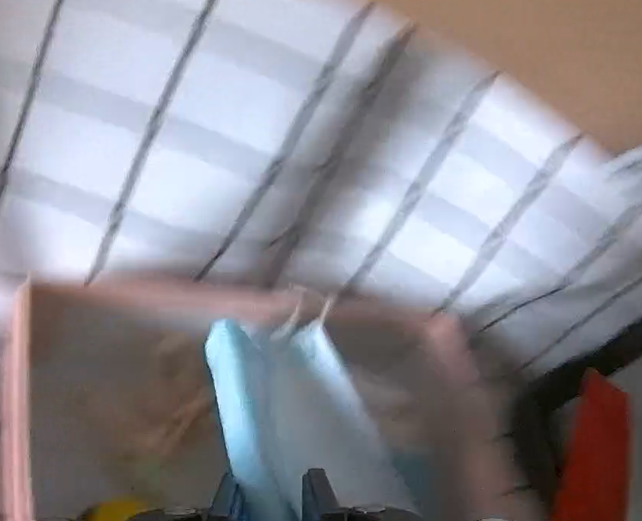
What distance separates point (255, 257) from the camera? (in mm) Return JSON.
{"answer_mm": 245}
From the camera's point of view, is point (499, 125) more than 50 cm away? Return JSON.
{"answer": false}
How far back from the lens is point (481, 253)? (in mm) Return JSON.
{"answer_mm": 289}
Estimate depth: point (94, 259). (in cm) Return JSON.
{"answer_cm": 21.3}
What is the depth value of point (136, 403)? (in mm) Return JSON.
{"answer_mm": 220}
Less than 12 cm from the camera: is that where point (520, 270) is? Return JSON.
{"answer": false}
